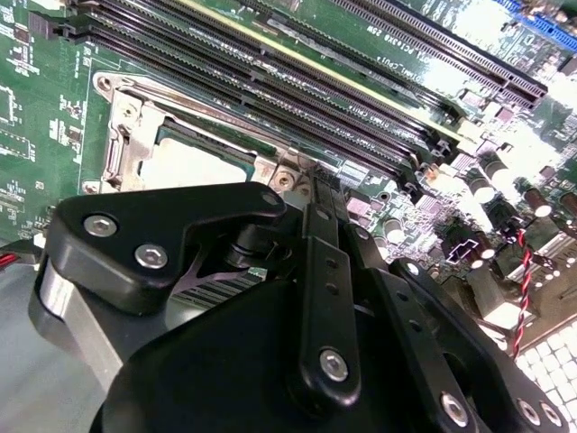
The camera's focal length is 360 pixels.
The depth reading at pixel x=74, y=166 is 16.7 centimeters.
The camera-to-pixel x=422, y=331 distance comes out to 8.3 centimeters.
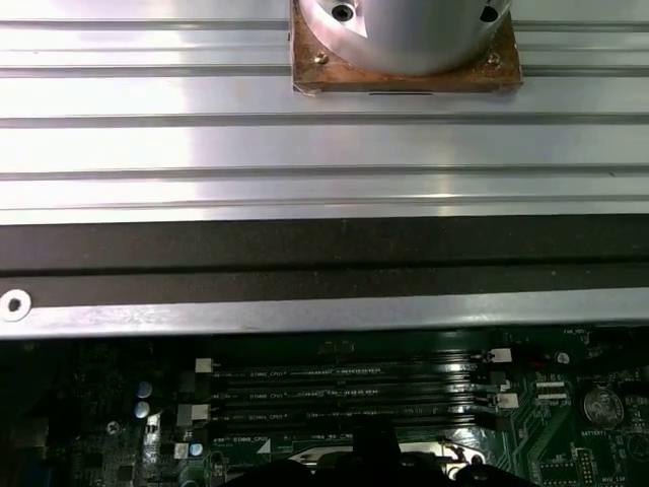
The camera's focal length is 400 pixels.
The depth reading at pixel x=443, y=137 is 27.0 centimeters.
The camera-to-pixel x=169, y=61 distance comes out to 27.8 centimeters.
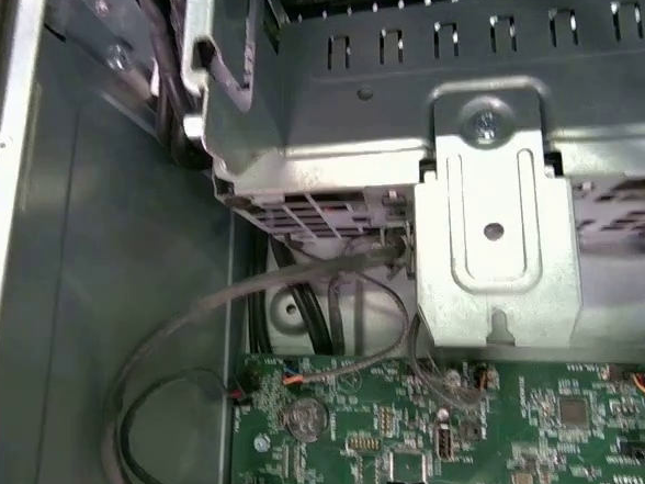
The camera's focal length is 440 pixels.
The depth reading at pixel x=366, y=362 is 21.1 centimeters.
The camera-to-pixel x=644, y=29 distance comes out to 13.6 centimeters.
